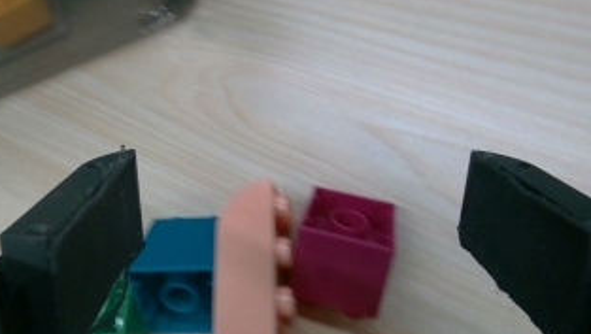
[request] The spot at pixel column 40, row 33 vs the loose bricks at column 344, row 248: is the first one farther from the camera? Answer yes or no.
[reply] yes
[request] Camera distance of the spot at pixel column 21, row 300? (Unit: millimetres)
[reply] 62
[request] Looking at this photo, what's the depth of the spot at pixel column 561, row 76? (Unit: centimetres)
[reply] 18.1
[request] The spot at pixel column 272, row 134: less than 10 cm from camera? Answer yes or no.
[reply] no
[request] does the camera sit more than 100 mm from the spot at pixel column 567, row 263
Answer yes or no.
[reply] no
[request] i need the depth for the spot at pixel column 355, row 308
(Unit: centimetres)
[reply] 14.5
